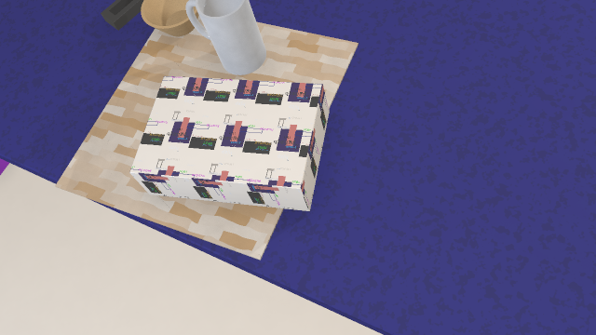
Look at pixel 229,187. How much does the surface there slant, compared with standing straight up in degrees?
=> ~0 degrees
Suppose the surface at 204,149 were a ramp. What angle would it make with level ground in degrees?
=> ~0 degrees
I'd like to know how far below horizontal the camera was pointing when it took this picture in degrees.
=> ~60 degrees
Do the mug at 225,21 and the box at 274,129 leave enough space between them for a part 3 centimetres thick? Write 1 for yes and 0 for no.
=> 1
